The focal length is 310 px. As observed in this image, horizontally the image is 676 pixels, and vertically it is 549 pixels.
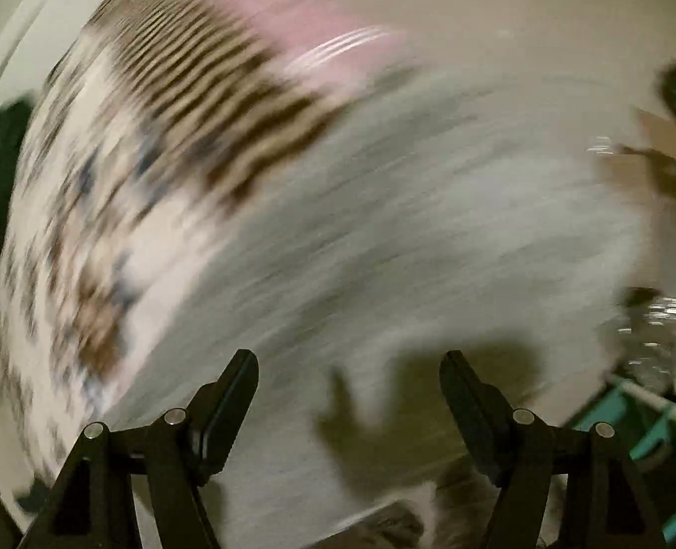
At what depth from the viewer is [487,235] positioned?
13.4 cm

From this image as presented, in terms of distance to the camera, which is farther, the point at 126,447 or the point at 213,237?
the point at 213,237

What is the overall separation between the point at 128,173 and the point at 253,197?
139 millimetres

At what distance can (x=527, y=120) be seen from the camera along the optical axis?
0.422ft

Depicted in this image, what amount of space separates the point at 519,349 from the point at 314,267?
0.357 ft

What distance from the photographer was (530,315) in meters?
0.12

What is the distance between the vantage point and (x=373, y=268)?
0.485 ft

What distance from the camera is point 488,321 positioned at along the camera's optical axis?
0.430 ft

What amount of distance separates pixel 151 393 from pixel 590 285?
285 millimetres

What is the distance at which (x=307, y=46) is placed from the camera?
16.2 cm

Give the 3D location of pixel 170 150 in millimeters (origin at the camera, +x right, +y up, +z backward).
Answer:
(-122, 89, -188)

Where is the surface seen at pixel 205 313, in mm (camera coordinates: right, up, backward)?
(-79, -23, -172)

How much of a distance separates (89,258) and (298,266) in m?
0.22

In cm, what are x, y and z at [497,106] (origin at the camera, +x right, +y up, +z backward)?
(8.5, 9.1, -13.2)

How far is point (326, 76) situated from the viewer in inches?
6.15

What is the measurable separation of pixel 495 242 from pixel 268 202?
4.66 inches

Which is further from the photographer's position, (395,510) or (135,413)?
(135,413)

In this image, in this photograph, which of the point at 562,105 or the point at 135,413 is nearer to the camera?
the point at 562,105

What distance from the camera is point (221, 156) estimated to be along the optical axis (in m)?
0.17

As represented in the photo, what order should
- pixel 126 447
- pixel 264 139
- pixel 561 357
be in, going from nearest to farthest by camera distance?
pixel 126 447 < pixel 561 357 < pixel 264 139

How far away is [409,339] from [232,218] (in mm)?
117

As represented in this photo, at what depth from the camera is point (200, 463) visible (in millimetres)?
61

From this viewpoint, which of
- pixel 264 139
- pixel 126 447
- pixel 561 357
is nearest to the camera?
pixel 126 447
